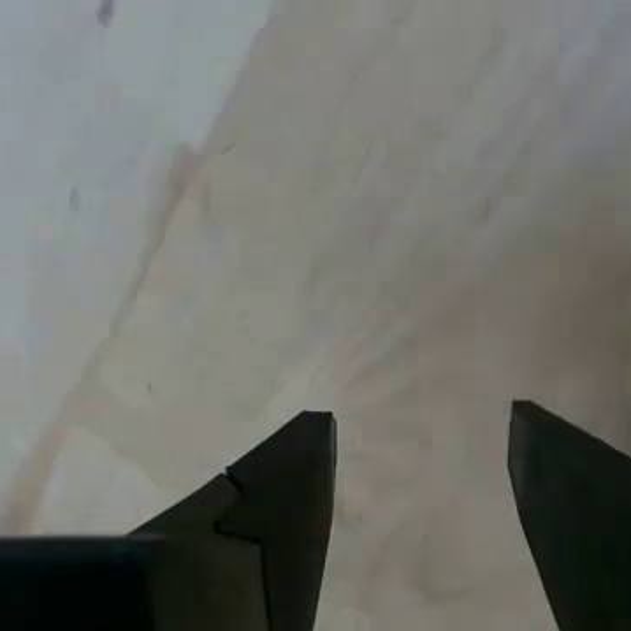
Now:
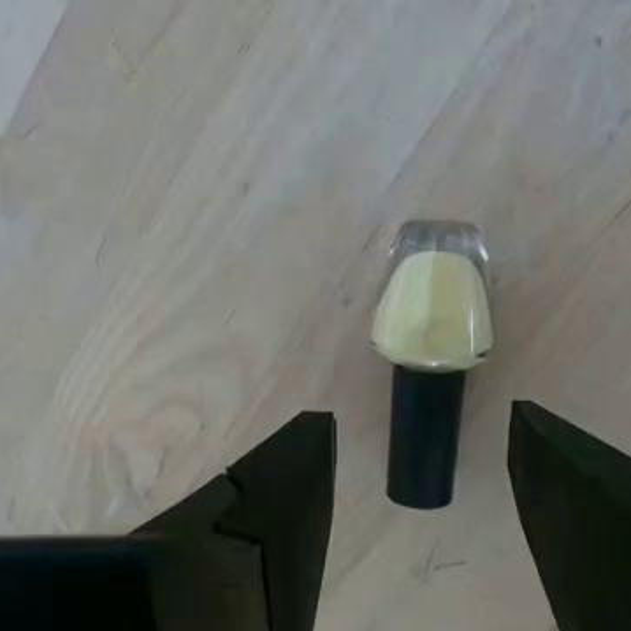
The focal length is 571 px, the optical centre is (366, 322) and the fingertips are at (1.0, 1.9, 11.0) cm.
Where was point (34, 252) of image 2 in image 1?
[239, 274]
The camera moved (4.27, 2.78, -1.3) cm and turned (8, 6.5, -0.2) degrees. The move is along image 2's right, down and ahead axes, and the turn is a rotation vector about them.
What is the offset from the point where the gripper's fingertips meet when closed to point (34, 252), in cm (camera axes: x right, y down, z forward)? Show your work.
Match in image 1: (239, 274)
Lens distortion: small
Without the rotation = (239, 274) rotated by (-8, -6.5, 0.2) degrees = (169, 353)
Disparity in x = 169 - 34 = 135 px
Pixels from centre = 169 - 366 = -197 px
Depth = (focal length * move right - pixels from centre * move ahead) / disparity = (571 * 4.27 - (-197) * (-1.3)) / 135 = (2438.17 - 256.1) / 135 = 2182.07 / 135 = 16.2 cm
Right of the camera = (x - centre x) * depth / focal length = (34 - 366) * 16.2 / 571 = -9.4 cm
Down from the camera = (y - centre y) * depth / focal length = (252 - 322) * 16.2 / 571 = -2.0 cm
Offset = (right, down, depth) - fingertips = (-9.4, -2.0, 16.2) - (1.0, 1.9, 11.0) = (-10.4, -3.9, 5.2) cm
If I closed now, would that point be between the fingertips? no
